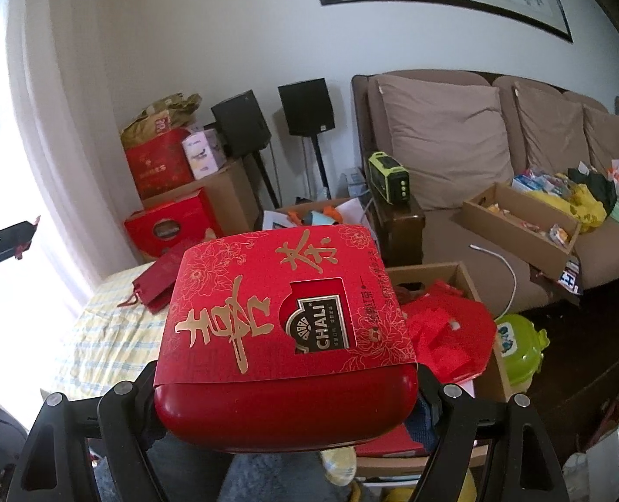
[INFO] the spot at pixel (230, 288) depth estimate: 7.4 centimetres.
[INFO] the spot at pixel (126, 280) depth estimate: 55.1 centimetres.
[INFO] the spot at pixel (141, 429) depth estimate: 5.2 centimetres.
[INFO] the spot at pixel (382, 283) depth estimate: 7.8 centimetres.
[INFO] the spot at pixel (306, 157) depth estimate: 115.0 centimetres.
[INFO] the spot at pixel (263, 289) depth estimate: 7.4 centimetres.
